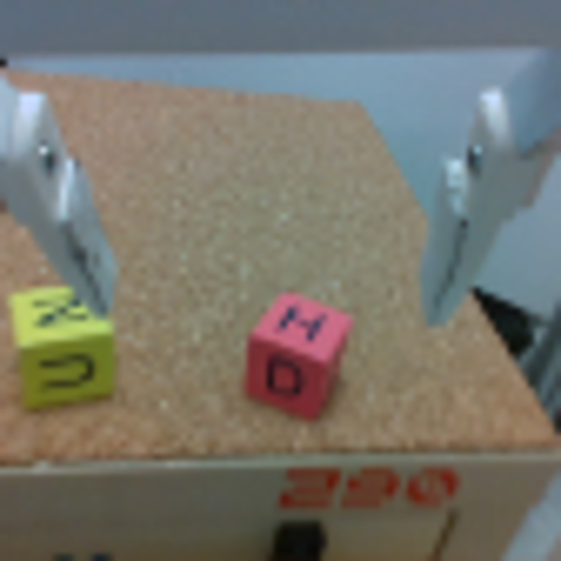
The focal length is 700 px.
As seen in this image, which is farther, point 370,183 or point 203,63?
point 203,63

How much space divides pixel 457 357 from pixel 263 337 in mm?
114

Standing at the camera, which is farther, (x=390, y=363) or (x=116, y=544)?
(x=390, y=363)

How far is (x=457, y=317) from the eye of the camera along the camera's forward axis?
37.6cm

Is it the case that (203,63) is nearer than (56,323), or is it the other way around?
(56,323)

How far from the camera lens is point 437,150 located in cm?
87.7

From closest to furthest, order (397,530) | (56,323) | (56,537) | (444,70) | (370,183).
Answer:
(56,323) → (56,537) → (397,530) → (370,183) → (444,70)

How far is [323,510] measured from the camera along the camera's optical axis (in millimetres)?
312

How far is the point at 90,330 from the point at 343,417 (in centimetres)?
11.3

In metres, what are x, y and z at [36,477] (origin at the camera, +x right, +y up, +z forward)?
(-0.095, -0.074, 0.268)

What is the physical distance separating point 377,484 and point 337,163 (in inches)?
10.59

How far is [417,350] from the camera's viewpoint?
34.9 cm

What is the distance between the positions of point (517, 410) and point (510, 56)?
23.47 inches

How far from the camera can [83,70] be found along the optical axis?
32.11 inches

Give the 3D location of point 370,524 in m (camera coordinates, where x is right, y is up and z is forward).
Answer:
(0.038, -0.112, 0.325)

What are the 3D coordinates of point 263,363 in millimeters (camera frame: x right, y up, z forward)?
(-10, -34, 291)

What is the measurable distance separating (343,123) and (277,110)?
5.6 cm

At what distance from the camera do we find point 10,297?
13.30 inches

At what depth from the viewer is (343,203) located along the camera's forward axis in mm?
462

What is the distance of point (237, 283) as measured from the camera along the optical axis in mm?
373

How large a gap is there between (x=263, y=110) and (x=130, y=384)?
329mm

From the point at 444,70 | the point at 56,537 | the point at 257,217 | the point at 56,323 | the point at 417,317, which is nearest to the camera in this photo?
the point at 56,323

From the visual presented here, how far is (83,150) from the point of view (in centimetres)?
47.2
